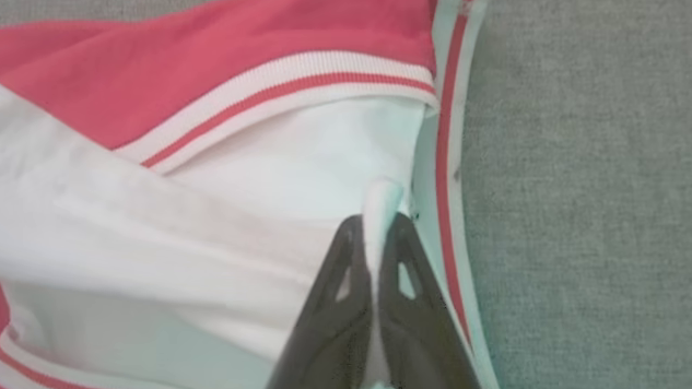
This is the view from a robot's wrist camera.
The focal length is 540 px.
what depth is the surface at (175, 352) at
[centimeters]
16.1 cm
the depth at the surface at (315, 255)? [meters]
0.127 m
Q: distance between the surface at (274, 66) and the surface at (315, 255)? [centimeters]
5.5 cm
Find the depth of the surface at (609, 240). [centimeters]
16.0 cm
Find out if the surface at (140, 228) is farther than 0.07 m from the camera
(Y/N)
Y
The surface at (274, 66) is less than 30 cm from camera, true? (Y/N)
Y
